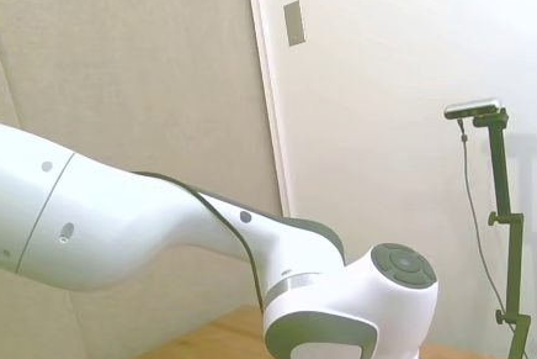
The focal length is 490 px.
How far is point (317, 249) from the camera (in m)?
0.52
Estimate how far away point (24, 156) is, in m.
0.36
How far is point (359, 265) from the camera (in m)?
0.47
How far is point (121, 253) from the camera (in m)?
0.38
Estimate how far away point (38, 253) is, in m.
0.35
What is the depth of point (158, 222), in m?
0.41
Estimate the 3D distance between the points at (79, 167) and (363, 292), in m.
0.26
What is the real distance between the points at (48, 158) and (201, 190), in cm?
15.8
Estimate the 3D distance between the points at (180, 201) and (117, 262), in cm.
9.3
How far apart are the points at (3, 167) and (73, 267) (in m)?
0.08
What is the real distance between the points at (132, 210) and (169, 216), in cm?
4.7
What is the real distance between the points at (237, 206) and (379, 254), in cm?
16.3
